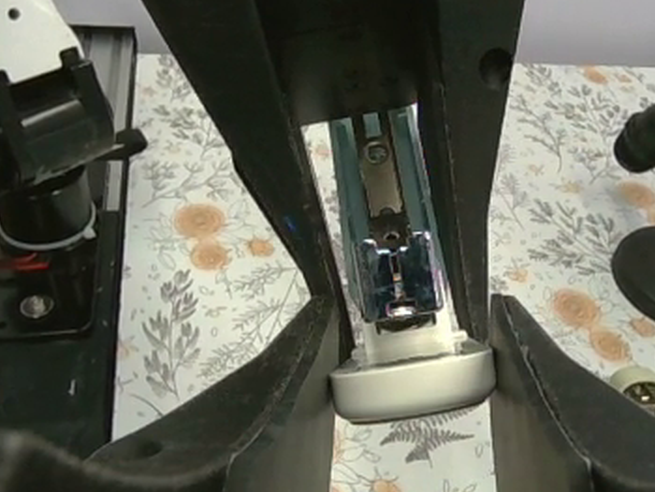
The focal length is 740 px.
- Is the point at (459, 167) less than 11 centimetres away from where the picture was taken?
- Nope
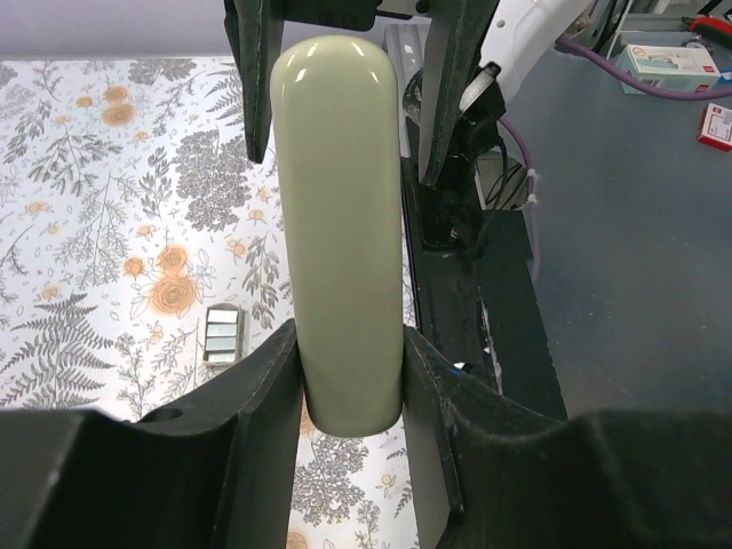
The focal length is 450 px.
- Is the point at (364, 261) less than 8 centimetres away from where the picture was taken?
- Nope
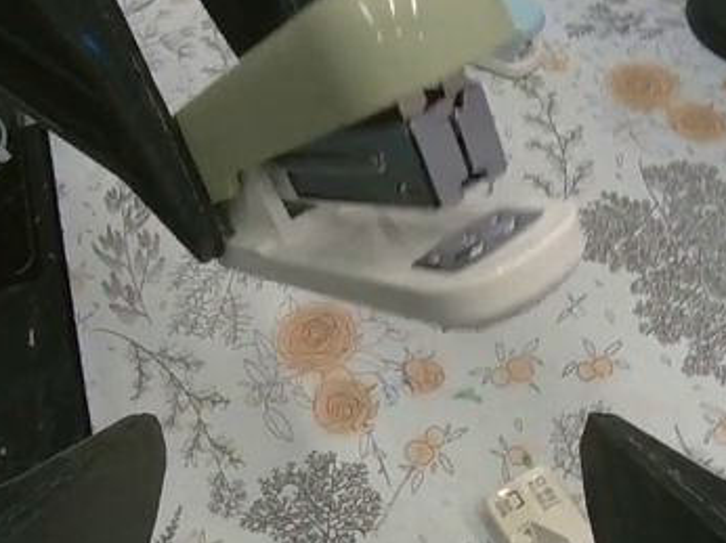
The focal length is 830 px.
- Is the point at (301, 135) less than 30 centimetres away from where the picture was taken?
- Yep
